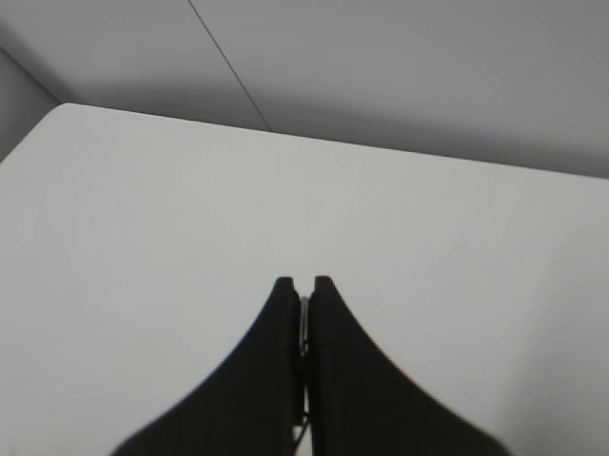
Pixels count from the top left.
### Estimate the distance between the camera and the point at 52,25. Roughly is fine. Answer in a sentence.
The camera is separated from the point at 52,25 by 654 mm.

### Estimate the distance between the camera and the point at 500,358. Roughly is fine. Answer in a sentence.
The camera is separated from the point at 500,358 by 256 mm.

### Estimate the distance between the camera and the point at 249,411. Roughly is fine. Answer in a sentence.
The camera is separated from the point at 249,411 by 65 mm.

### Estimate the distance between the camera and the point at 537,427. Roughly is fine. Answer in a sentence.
The camera is separated from the point at 537,427 by 231 mm.

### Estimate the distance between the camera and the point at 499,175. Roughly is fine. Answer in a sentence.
The camera is separated from the point at 499,175 by 327 mm.

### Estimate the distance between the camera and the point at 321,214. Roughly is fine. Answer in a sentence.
The camera is separated from the point at 321,214 by 380 mm.

